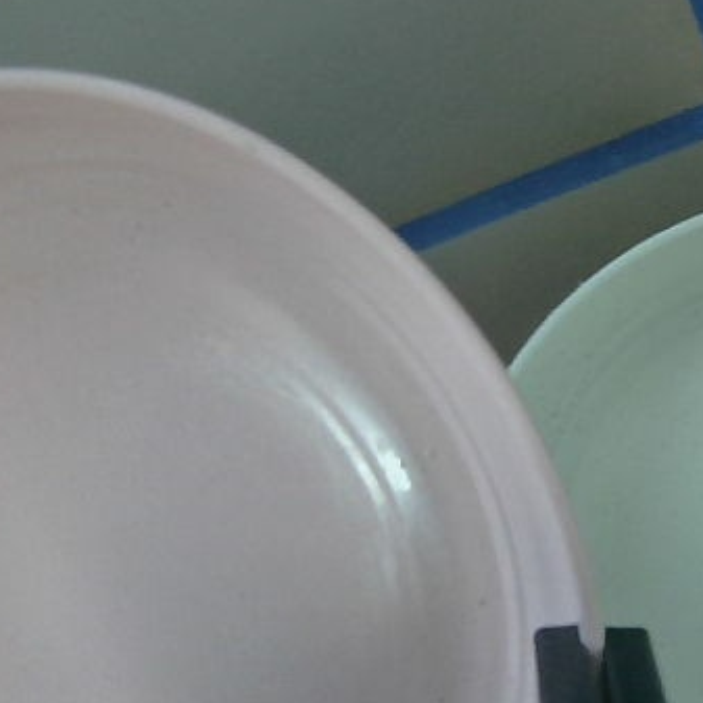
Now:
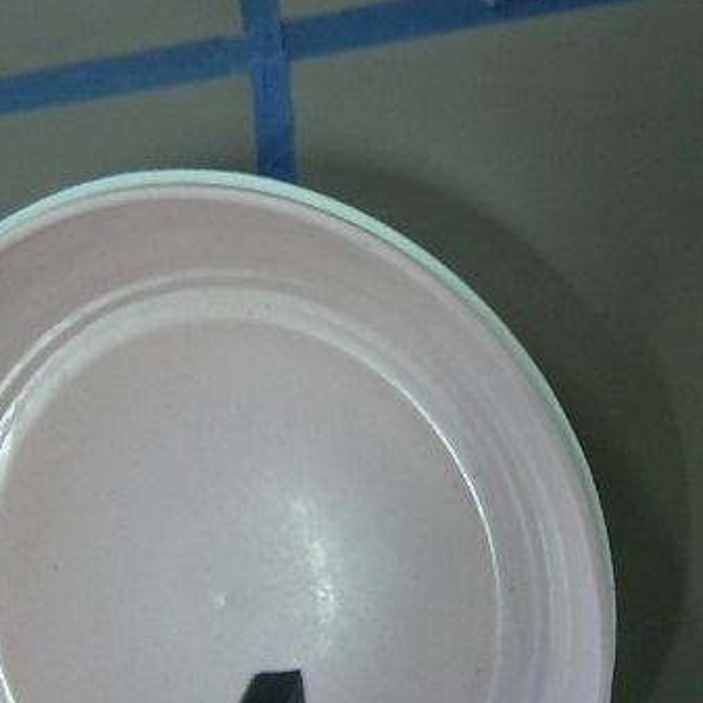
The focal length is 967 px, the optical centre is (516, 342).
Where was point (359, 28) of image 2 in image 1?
out of view
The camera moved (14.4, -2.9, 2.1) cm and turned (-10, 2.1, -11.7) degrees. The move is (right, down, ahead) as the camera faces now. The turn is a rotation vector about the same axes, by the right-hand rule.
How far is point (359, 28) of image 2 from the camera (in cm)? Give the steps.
In image 1: out of view, so can't triangulate
Depth by eye ≈ 25.2 cm
